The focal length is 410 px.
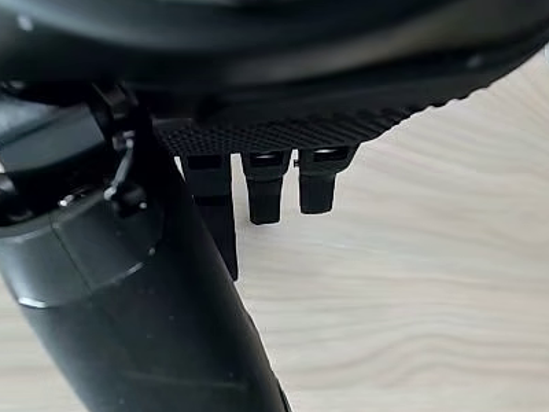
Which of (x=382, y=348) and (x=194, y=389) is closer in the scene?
(x=194, y=389)

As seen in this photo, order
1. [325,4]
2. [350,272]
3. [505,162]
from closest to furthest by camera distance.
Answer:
[325,4], [350,272], [505,162]

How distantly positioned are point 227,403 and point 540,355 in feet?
1.191

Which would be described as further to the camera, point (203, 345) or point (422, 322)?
point (422, 322)

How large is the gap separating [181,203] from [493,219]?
32.5cm

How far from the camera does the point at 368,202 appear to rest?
0.274 meters

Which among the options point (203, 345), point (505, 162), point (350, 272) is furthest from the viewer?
point (505, 162)

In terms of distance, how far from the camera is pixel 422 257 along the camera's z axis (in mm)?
295

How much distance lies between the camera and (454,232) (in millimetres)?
317

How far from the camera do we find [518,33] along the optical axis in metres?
0.059

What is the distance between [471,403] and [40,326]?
0.325 m

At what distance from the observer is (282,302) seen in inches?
9.06

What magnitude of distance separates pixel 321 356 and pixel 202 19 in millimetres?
224

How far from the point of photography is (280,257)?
233 mm

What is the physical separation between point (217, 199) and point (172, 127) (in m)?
0.072

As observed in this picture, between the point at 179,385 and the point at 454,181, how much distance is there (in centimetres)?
29.5

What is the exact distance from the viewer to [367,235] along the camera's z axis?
270 mm

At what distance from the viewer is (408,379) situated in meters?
0.275

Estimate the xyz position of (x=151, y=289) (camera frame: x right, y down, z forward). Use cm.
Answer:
(-1.9, 1.3, 6.2)

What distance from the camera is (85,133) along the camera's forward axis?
0.057 metres

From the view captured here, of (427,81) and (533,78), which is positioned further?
(533,78)

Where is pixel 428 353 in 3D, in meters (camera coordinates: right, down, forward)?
(0.103, 0.100, 0.288)

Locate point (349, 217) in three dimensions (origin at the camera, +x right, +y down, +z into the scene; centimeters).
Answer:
(4.5, 0.8, 26.3)
